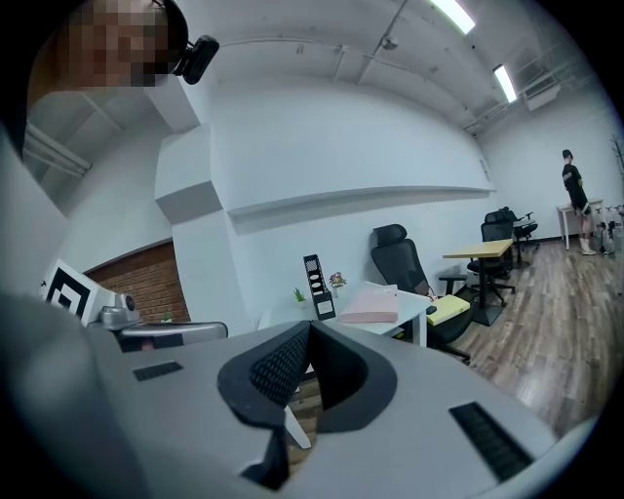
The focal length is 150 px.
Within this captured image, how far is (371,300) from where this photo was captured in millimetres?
640

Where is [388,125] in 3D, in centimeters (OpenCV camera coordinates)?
(89.4, -139.9, 126.6)

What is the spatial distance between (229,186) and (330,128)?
3.303 ft

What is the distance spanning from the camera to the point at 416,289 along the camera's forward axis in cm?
103.2

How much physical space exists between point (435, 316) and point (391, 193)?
118.3 cm

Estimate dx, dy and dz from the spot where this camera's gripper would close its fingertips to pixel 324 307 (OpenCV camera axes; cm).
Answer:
(7.5, 22.8, 56.1)

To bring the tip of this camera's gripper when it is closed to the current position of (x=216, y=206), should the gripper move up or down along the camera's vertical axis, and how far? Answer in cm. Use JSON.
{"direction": "up", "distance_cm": 32.7}

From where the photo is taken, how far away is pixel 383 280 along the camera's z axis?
1.248 m

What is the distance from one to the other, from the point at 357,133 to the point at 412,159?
0.698 metres

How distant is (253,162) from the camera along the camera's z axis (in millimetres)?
964

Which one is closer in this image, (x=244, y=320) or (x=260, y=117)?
(x=244, y=320)

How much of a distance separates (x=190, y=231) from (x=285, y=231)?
679 millimetres

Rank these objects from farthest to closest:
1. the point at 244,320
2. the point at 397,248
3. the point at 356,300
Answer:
the point at 397,248 > the point at 244,320 > the point at 356,300

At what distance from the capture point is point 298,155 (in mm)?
1030

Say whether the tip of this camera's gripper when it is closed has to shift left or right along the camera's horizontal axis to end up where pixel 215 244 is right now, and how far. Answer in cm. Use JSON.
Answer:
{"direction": "left", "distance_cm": 59.6}

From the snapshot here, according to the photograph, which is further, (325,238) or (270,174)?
(325,238)

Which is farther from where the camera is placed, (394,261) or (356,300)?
(394,261)

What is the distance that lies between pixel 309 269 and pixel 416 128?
230.4cm

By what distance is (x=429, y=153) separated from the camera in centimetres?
136.5

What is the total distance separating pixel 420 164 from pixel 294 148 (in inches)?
55.24

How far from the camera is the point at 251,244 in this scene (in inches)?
42.43

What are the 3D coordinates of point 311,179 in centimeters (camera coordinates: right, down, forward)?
(1.2, -50.7, 103.3)

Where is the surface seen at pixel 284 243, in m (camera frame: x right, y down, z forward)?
(-0.198, -0.039, 1.123)

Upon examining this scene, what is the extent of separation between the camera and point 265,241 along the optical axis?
109.9cm

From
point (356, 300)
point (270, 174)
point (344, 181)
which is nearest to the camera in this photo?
point (356, 300)

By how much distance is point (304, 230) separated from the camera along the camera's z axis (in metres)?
1.160

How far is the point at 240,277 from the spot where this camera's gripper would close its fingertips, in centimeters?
93.1
